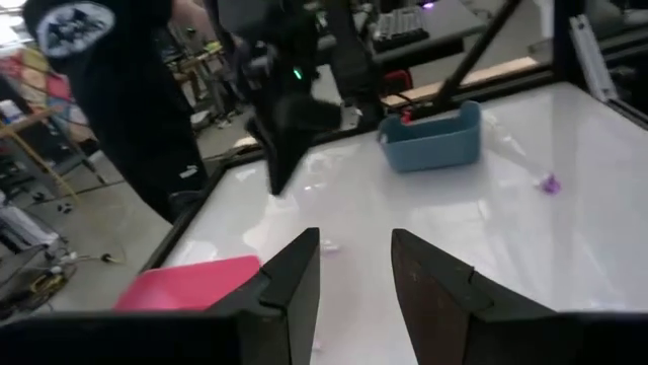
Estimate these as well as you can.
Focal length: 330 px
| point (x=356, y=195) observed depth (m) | 0.516 |
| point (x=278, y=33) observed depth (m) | 0.317 |
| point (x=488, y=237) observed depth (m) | 0.362 |
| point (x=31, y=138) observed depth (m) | 3.537 |
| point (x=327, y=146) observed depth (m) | 0.695 |
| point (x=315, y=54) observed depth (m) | 0.368 |
